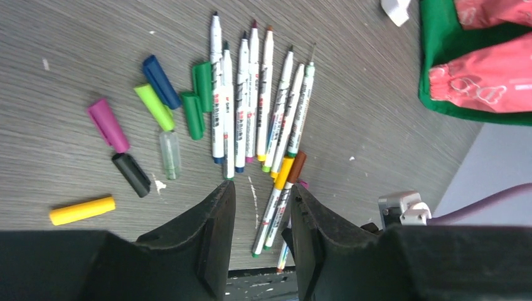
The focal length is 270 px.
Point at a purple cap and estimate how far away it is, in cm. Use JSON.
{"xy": [98, 111], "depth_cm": 18.5}
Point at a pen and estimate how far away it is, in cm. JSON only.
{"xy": [263, 113], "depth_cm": 27.2}
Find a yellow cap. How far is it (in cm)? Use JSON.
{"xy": [63, 216], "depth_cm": 19.7}
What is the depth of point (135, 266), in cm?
4.3
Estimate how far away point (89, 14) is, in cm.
17.1
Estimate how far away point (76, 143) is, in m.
0.194
